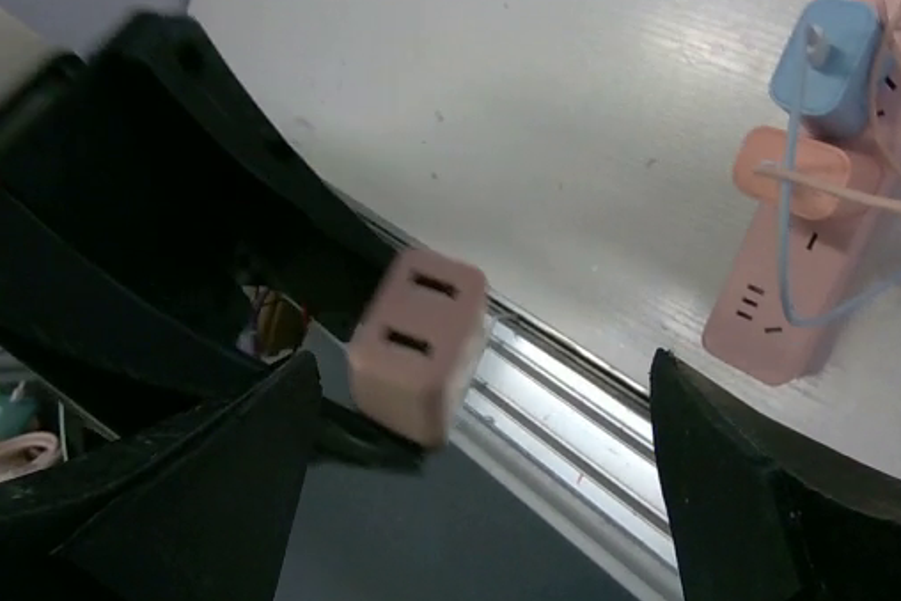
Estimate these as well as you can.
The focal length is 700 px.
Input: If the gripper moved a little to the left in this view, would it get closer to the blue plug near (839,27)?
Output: no
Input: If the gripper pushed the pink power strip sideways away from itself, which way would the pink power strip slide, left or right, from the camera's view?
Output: right
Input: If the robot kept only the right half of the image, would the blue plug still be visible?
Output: yes
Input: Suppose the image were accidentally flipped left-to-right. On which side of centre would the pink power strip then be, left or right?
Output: left
